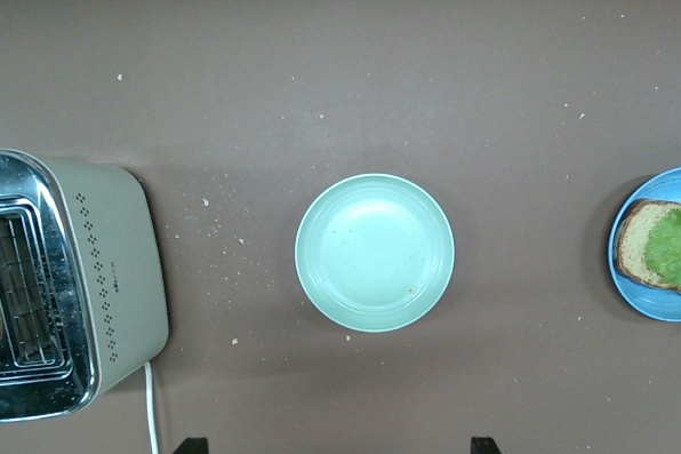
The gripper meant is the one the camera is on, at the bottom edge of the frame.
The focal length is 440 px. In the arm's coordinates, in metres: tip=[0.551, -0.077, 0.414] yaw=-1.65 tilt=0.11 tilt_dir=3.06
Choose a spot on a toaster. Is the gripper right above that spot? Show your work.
Toaster: at (104, 286)
Where the gripper would land: (361, 265)
Offset right in the picture ≈ -0.248 m
Offset up in the picture ≈ 0.007 m, ignoring height (the point only appears below the landing spot because of the viewpoint)
Picture right, in the arm's axes = (cos(yaw), sin(yaw)) = (cos(-1.65), sin(-1.65)) = (-0.079, -0.997)
Picture up, in the arm's axes = (-sin(yaw), cos(yaw)) = (0.997, -0.079)
Move = offset right × picture right + offset up × picture up = -0.248 × (-0.079, -0.997) + 0.007 × (0.997, -0.079) = (0.027, 0.247) m
Goal = tip + move = (0.551, -0.077) + (0.027, 0.247) = (0.578, 0.170) m
Length of the move = √(0.027² + 0.247²) = 0.248 m
Lined up (within 0.02 m)? 0.248 ≥ 0.02, so no
